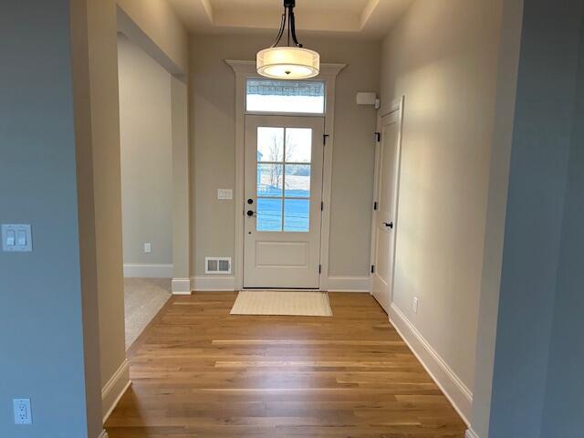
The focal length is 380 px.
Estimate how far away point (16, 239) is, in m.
1.625
